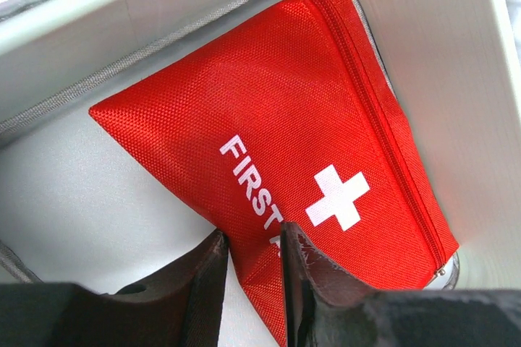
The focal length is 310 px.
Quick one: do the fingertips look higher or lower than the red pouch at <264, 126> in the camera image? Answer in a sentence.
The fingertips are lower in the camera image.
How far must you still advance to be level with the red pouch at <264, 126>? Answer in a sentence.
In the pointing direction, the distance still to close between the jaws and the red pouch at <264, 126> is 0.028m.
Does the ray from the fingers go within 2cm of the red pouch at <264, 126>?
No
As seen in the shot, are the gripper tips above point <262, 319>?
Yes.
